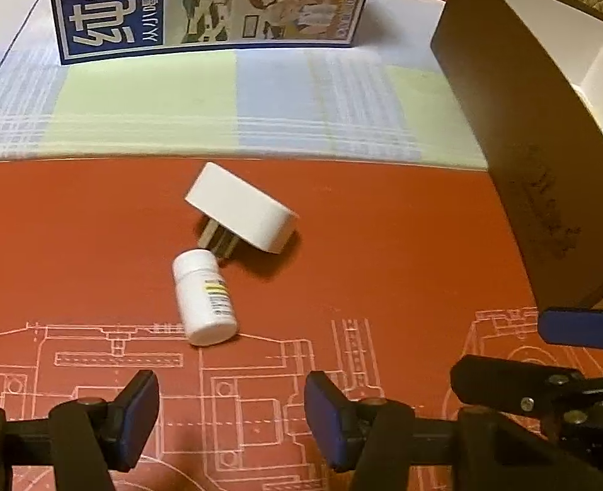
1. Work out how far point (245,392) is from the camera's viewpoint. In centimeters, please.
23.7 cm
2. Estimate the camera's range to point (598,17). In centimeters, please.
44.1 cm
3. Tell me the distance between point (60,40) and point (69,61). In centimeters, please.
2.5 cm
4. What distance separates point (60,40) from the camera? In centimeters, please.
33.0 cm
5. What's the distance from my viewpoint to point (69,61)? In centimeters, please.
35.1 cm
